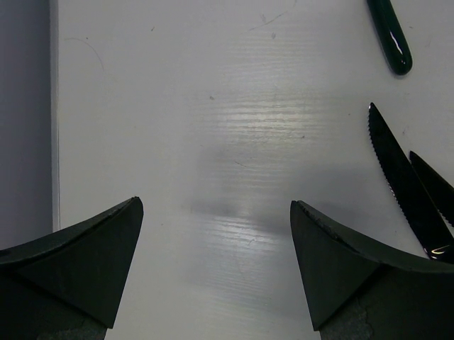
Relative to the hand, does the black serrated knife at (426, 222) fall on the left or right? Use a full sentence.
With respect to the fingers, the black serrated knife at (426, 222) is located on the right.
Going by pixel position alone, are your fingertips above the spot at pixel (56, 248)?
Yes.
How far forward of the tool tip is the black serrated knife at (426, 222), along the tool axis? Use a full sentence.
The axial distance from the jaws to the black serrated knife at (426, 222) is 0.011 meters.
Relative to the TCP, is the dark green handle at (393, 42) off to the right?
yes
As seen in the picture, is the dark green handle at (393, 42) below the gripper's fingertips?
No.
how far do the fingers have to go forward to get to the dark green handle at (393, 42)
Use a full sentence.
The along-axis distance from the fingertips to the dark green handle at (393, 42) works out to 0.099 meters.
